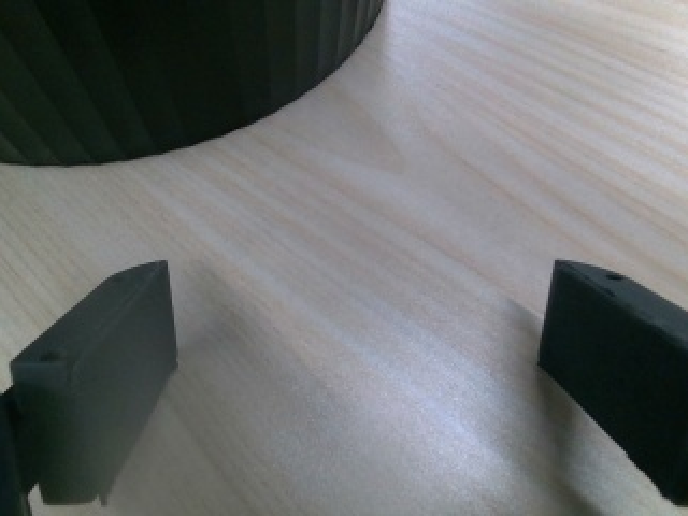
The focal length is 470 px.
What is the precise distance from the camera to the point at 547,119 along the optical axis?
140mm

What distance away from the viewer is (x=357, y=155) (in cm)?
13.1

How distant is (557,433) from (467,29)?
128 mm

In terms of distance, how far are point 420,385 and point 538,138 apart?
8.1 cm

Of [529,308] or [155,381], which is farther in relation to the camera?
[529,308]

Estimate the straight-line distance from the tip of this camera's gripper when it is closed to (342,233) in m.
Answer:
0.014

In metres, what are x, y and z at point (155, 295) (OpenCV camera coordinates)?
(-0.033, 0.007, 0.081)

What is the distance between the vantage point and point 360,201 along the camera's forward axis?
12.4 cm

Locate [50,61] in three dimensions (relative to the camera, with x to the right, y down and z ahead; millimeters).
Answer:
(-62, -42, 94)

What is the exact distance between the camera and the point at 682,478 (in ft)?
0.213

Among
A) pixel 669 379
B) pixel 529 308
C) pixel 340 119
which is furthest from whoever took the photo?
pixel 340 119

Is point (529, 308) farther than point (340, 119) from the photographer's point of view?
No

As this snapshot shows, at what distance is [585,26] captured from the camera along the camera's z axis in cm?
16.1

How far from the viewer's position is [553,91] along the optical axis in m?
0.146

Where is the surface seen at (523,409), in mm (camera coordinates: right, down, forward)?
(37, 32, 100)

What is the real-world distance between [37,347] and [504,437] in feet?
0.282

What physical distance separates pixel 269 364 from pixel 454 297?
0.045 m

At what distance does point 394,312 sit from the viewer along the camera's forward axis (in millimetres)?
109

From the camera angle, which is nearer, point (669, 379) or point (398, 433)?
point (669, 379)

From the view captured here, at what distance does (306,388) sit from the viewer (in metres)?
0.100

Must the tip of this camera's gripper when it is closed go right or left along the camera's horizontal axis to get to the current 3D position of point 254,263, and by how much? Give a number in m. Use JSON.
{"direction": "left", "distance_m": 0.024}

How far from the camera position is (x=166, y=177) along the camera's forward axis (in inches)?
4.90

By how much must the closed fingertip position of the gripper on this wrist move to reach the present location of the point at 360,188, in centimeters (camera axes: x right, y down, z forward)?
(0.2, -2.5, 1.3)

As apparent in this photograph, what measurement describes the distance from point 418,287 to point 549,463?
0.146 feet

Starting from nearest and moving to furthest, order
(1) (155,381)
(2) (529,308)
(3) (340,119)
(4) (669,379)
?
1. (4) (669,379)
2. (1) (155,381)
3. (2) (529,308)
4. (3) (340,119)

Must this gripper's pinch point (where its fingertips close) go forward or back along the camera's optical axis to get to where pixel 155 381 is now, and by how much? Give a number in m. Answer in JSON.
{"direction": "back", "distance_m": 0.026}
